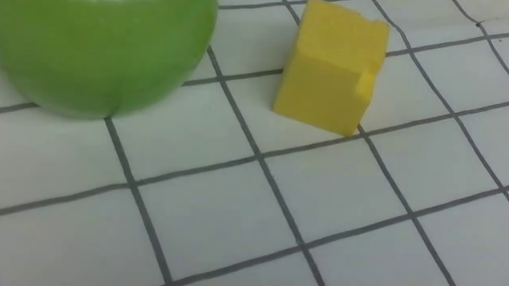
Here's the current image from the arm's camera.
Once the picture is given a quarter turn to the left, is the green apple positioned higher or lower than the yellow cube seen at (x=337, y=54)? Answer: Lower.
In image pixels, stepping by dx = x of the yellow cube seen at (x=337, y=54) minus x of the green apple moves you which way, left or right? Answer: Right.
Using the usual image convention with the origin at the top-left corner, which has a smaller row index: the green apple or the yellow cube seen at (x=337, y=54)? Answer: The green apple.
